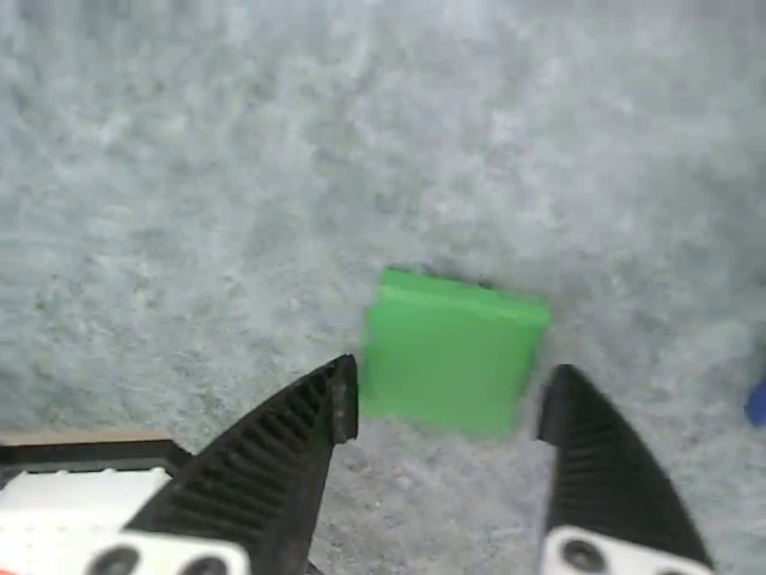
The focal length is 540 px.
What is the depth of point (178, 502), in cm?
8.1
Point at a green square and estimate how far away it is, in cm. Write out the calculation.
Location: (453, 350)
Endpoints: (362, 339), (531, 370)
Size in the image = sqrt((531 - 362)^2 + (370 - 339)^2) = 172 px
Real size ≈ 3.7 cm
Distance = focal length * real size / size in the image = 540 * 3.7 / 172 = 11.6 cm
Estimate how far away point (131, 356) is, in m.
0.137
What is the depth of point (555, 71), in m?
0.095
